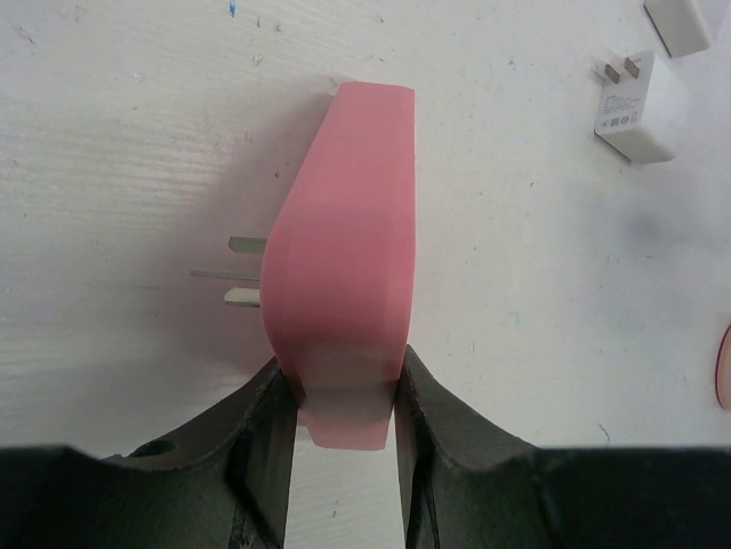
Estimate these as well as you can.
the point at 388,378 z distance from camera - 10.6 cm
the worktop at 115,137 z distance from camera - 15.1 cm
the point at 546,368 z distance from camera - 29.4 cm
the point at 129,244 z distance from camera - 15.6 cm
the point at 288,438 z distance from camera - 11.8 cm
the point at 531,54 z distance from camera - 26.0 cm
